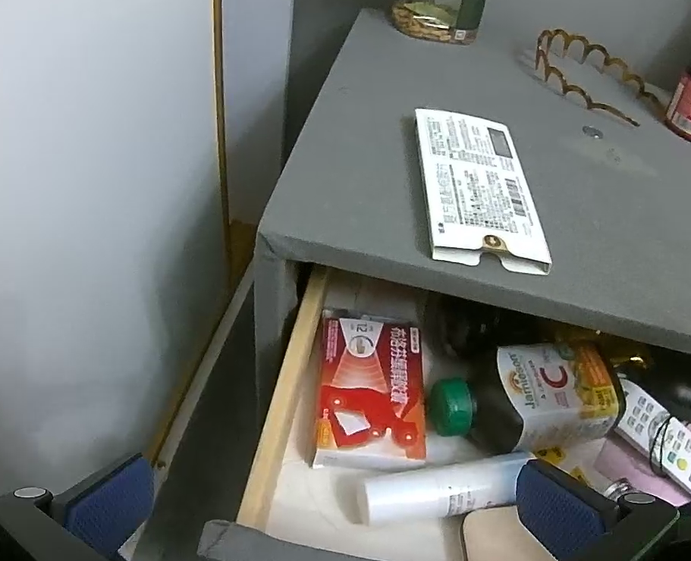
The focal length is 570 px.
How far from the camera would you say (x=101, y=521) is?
10.1 centimetres

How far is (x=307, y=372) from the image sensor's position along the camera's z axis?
0.38 metres

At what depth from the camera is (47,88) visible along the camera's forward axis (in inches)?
11.62

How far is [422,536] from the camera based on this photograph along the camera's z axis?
325 mm

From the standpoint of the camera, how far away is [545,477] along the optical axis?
4.41 inches

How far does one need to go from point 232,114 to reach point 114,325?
28.5 centimetres

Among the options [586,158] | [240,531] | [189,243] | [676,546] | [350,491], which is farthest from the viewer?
[189,243]

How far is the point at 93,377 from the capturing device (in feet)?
1.43

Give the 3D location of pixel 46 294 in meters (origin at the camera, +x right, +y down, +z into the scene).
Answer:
(-0.206, 0.006, 0.349)

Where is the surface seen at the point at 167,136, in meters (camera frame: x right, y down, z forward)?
(-0.159, -0.131, 0.477)

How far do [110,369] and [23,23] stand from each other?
1.013ft

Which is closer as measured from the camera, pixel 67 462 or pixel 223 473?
pixel 67 462

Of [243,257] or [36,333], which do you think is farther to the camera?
[243,257]

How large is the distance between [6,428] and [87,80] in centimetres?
24.1

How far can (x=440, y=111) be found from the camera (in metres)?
0.40

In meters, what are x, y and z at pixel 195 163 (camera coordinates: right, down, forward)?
(-0.153, -0.121, 0.553)

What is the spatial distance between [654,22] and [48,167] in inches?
25.04

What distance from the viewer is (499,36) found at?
59.1 centimetres

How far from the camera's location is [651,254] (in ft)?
1.13

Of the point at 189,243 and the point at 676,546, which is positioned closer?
the point at 676,546

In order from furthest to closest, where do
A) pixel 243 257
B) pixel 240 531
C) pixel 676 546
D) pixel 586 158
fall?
pixel 243 257
pixel 586 158
pixel 240 531
pixel 676 546

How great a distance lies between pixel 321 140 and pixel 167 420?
0.40 m

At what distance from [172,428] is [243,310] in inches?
7.65
